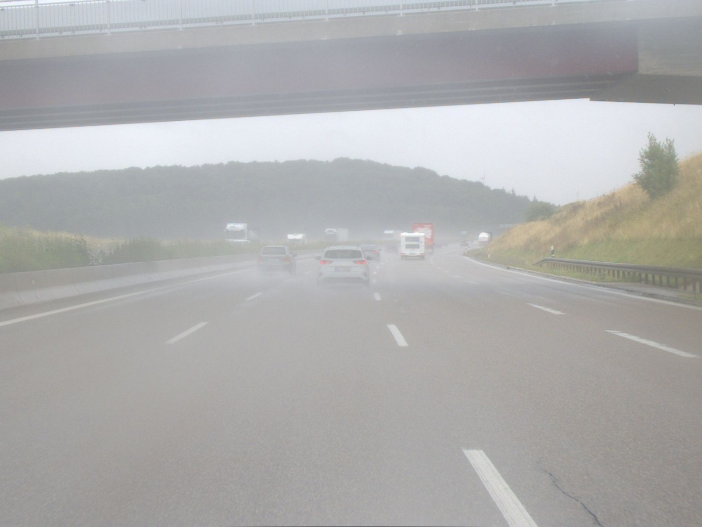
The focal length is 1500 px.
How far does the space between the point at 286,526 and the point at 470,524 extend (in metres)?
0.99

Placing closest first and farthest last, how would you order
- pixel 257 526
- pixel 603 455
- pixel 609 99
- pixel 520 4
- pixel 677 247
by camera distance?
1. pixel 257 526
2. pixel 603 455
3. pixel 520 4
4. pixel 609 99
5. pixel 677 247

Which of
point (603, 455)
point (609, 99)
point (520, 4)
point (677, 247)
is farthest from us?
point (677, 247)

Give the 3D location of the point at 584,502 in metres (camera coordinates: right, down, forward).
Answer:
(1.37, 1.39, 8.84)

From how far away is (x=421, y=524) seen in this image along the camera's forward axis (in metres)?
8.07

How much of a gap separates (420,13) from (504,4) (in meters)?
2.50

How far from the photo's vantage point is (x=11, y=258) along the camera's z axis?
33.6 meters

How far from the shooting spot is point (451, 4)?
44.6 m

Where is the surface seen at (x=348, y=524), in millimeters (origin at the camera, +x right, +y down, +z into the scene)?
(-16, 1401, 8131)

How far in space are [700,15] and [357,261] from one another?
44.1 ft

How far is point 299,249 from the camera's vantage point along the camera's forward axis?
70406 millimetres

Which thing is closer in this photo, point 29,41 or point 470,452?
point 470,452

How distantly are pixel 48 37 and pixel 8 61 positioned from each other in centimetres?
161

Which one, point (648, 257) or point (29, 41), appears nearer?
point (29, 41)

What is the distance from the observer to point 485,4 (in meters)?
44.5

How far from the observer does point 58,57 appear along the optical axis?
46.1 metres

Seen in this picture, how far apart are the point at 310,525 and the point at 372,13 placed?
3810 cm

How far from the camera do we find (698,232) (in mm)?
69092

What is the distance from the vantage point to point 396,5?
147ft

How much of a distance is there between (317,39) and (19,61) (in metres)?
9.77

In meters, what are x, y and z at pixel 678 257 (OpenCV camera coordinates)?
(14.61, -0.26, 67.09)

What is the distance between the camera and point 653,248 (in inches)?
2981

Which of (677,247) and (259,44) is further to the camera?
(677,247)
